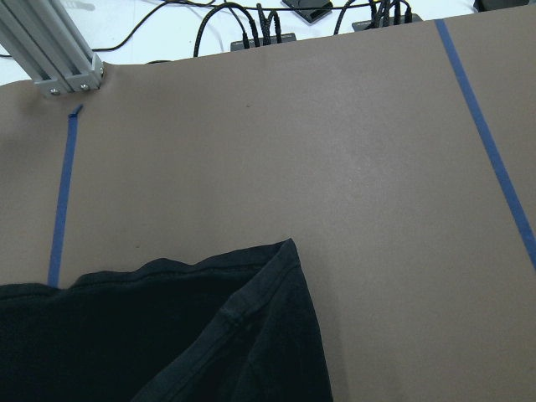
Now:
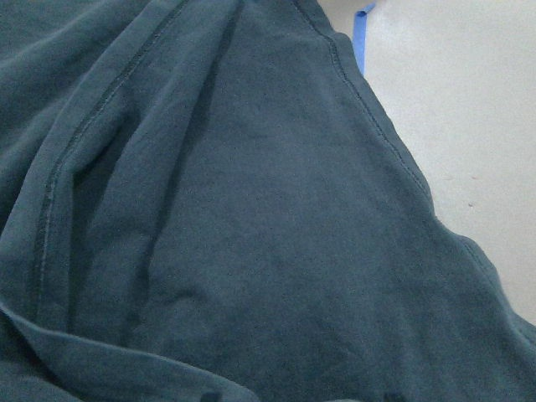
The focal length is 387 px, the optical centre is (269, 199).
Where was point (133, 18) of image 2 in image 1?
out of view
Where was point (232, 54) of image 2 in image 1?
out of view
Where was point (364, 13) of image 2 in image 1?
[75, 115]
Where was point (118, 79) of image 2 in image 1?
out of view
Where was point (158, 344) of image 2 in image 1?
out of view
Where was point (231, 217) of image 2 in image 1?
out of view
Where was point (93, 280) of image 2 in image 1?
out of view
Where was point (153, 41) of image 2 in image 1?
out of view
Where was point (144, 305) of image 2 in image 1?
out of view
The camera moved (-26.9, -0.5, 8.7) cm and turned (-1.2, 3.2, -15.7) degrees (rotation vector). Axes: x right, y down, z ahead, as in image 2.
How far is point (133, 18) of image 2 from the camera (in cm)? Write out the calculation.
Same point in image 1: out of view, so can't triangulate
Depth ≈ 28.4 cm
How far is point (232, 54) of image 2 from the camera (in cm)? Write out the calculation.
Same point in image 1: out of view, so can't triangulate
Depth ≈ 27.6 cm
